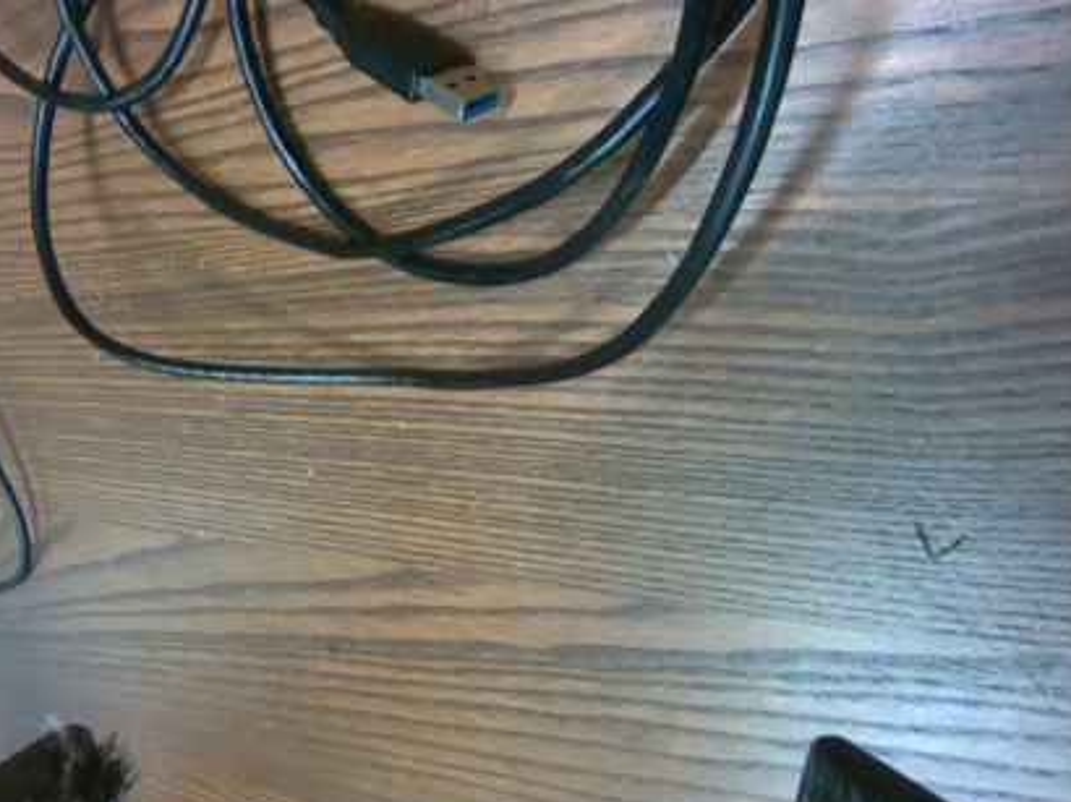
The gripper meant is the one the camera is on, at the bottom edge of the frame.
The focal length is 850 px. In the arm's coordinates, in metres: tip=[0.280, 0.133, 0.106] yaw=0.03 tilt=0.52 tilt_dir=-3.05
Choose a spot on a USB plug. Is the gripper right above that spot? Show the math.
USB plug: pixel (398, 50)
Spot straight below the gripper: (738, 418)
Gap right in the picture ≈ -0.080 m
Gap up in the picture ≈ 0.072 m
Picture right, in the arm's axes = (cos(yaw), sin(yaw)) = (cos(0.03), sin(0.03)) = (1.000, 0.030)
Picture up, in the arm's axes = (-sin(yaw), cos(yaw)) = (-0.030, 1.000)
Move = gap right × picture right + gap up × picture up = -0.080 × (1.000, 0.030) + 0.072 × (-0.030, 1.000) = (-0.082, 0.070) m
Goal = tip + move = (0.280, 0.133) + (-0.082, 0.070) = (0.198, 0.203) m
Length of the move = √((-0.082)² + 0.070²) = 0.108 m
Lined up (within 0.02 m)? 0.108 ≥ 0.02, so no
